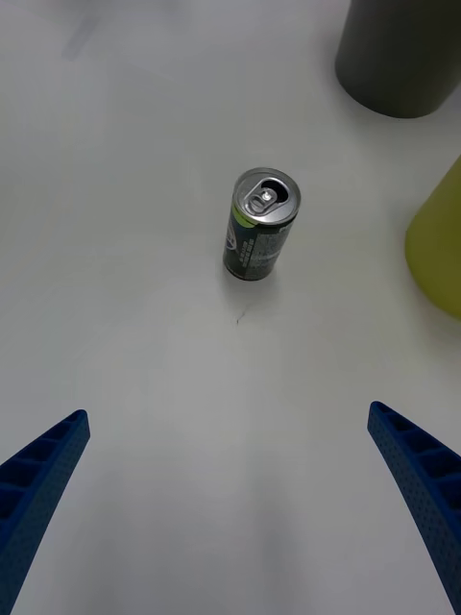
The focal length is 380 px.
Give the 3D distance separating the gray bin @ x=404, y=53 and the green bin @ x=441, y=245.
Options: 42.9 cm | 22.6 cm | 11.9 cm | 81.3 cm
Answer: 22.6 cm
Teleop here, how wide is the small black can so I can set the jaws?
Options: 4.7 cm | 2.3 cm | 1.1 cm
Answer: 4.7 cm
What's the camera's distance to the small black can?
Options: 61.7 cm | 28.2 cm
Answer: 28.2 cm
